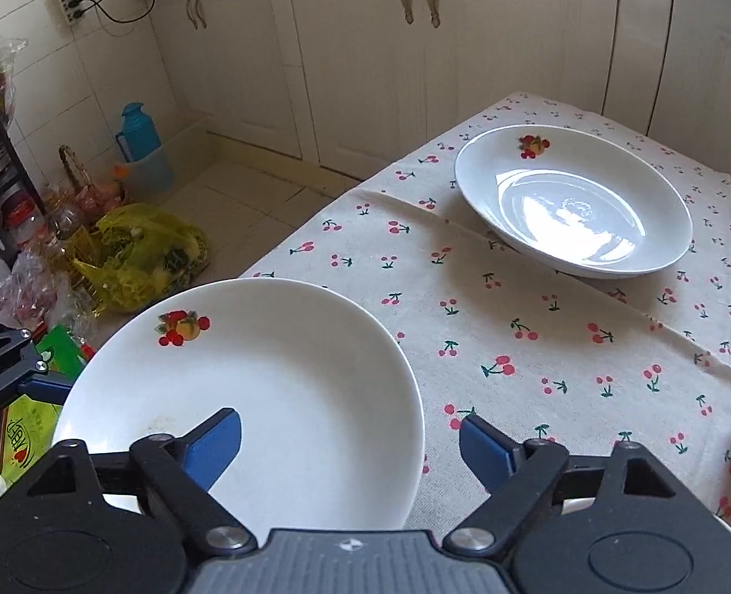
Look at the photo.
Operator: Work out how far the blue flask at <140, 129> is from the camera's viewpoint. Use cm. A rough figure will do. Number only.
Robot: 124
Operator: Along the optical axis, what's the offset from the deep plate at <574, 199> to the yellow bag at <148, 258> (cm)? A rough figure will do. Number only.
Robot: 69
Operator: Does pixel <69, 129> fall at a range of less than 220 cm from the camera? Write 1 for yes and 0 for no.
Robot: 1
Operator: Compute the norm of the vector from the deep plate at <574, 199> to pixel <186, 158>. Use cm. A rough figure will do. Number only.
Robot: 147
